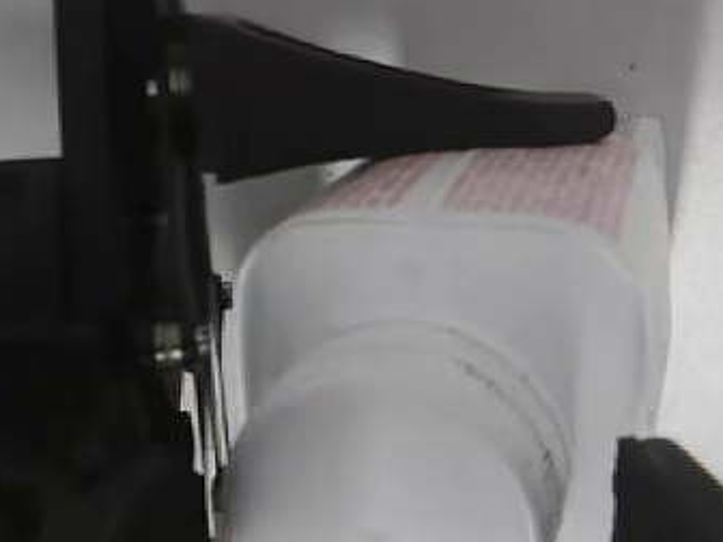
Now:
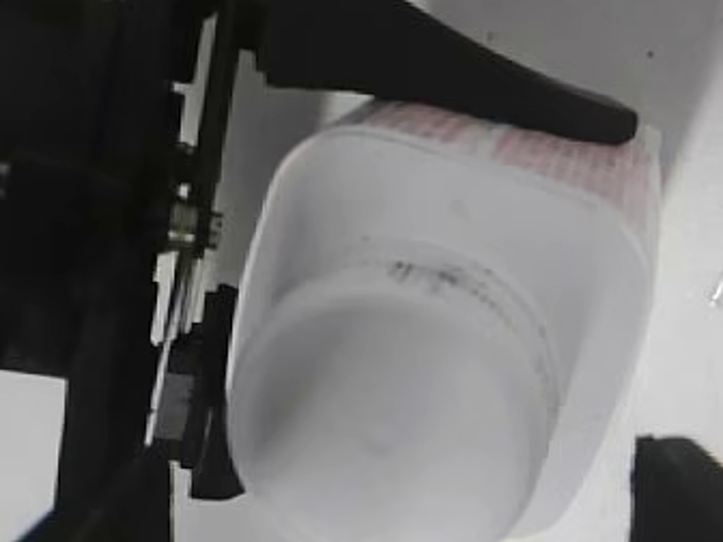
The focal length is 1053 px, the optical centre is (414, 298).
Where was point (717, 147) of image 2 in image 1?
[722, 138]
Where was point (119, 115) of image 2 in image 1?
[82, 262]
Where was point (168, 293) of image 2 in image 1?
[197, 420]
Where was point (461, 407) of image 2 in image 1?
[448, 480]
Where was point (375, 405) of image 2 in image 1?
[362, 498]
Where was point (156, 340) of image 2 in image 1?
[193, 471]
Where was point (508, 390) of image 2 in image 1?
[492, 451]
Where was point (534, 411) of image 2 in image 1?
[527, 467]
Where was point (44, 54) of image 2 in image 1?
out of view
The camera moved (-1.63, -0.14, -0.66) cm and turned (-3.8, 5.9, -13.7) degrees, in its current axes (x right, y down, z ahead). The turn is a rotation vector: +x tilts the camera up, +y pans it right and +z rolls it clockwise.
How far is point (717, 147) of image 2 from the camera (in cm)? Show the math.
Same point in image 1: (722, 138)
Lens distortion: small
Corrected for the turn = (722, 138) rotated by (3.8, -5.9, 13.7) degrees = (647, 135)
Shift in x = 647 − 717 = -70 px
Pixels from centre = 647 − 414 = 233 px
Depth = (focal length × move right − pixels from centre × move ahead) ÷ shift = (1053 × (-1.63) − 233 × (-0.66)) ÷ (-70) = (-1716.39 − (-153.78)) ÷ (-70) = -1562.61 ÷ (-70) = 22.3 cm
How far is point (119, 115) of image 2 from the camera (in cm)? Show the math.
Same point in image 1: (82, 262)
Lens distortion: small
Corrected for the turn = (82, 262) rotated by (3.8, -5.9, 13.7) degrees = (-16, 95)
Shift in x = -16 − 119 = -135 px
Pixels from centre = -16 − 414 = -430 px
Depth = (focal length × move right − pixels from centre × move ahead) ÷ shift = (1053 × (-1.63) − (-430) × (-0.66)) ÷ (-135) = (-1716.39 − 283.8) ÷ (-135) = -2000.19 ÷ (-135) = 14.8 cm
